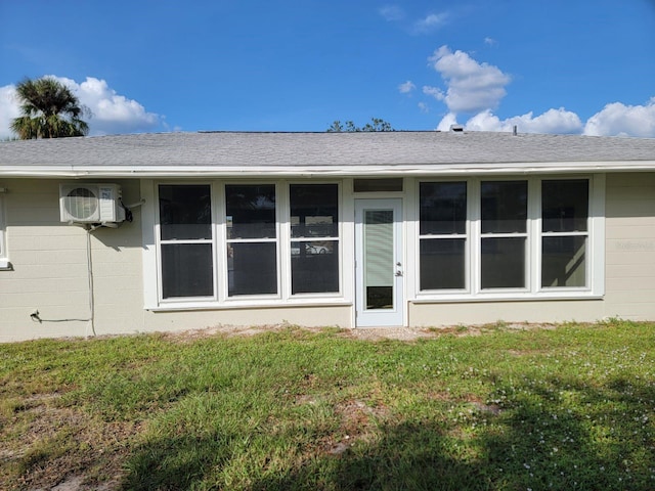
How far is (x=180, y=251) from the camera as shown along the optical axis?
20.5 feet

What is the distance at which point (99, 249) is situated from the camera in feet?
20.0

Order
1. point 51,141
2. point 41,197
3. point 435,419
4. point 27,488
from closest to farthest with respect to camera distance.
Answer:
point 27,488, point 435,419, point 41,197, point 51,141

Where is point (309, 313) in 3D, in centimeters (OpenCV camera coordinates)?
(-29, 111, 635)

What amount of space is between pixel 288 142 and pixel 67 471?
20.2 feet

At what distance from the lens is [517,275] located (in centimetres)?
647

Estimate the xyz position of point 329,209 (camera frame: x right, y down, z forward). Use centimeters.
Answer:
(3, -59, 633)

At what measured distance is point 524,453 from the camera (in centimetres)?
276

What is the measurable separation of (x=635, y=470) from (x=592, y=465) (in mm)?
265

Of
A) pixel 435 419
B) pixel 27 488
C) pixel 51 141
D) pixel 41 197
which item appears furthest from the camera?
pixel 51 141

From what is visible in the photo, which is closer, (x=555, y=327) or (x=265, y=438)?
(x=265, y=438)

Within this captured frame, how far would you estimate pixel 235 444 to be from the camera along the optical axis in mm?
2910

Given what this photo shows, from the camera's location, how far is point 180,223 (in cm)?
620

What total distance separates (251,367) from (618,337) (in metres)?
5.15

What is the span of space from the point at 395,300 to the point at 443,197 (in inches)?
73.0

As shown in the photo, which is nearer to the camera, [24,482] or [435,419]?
[24,482]

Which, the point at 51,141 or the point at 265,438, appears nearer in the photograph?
the point at 265,438

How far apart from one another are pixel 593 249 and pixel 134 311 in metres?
7.51

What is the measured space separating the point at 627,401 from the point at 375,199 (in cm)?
403

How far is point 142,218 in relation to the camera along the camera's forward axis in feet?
20.0

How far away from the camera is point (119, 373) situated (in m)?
4.45

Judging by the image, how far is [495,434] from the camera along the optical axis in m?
3.03

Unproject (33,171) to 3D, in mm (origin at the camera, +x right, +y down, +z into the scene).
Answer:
(-4167, -1051, 5496)
